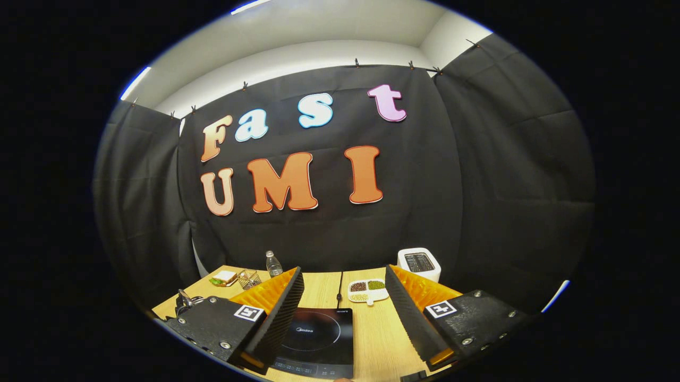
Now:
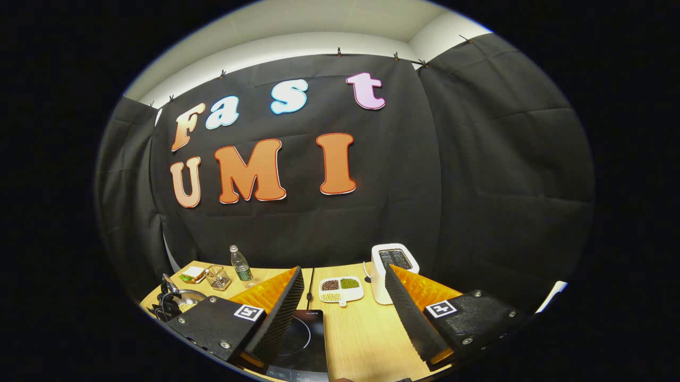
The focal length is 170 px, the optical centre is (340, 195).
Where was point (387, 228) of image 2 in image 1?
[412, 233]
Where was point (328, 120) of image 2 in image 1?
[354, 133]
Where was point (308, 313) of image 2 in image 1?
[339, 311]
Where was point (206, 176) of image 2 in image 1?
[239, 187]
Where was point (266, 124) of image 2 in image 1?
[295, 137]
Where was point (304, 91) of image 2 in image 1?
[329, 105]
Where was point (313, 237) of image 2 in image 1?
[343, 243]
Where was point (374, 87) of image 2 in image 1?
[394, 99]
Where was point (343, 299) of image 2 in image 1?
[370, 299]
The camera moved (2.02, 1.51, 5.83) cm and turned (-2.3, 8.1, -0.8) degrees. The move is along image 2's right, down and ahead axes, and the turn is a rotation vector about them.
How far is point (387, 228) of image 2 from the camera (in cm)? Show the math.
Match in image 1: (412, 233)
Lens distortion: too large to triangulate
Depth by eye ≈ 74.7 cm
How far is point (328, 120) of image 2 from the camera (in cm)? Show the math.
Match in image 1: (354, 133)
Lens distortion: too large to triangulate
Depth by eye ≈ 67.5 cm
